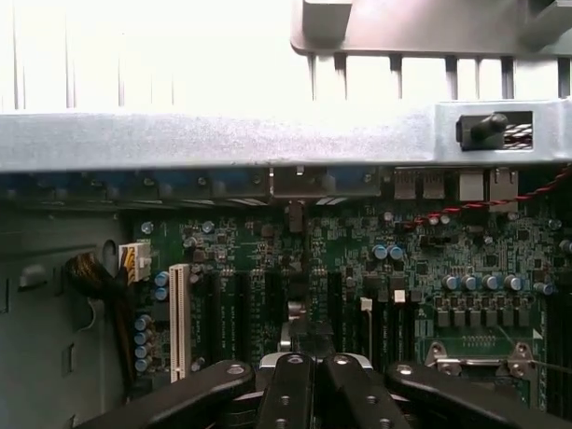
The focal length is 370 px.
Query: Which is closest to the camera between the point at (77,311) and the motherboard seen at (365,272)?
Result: the point at (77,311)
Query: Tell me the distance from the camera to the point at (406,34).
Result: Approximately 259 mm.
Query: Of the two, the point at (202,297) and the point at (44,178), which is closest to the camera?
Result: The point at (44,178) is in front.
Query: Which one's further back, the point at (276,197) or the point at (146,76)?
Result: I'd go with the point at (146,76).
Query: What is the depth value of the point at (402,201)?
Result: Looks like 238 mm.
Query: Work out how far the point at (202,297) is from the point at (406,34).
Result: Straight line: 232 mm.
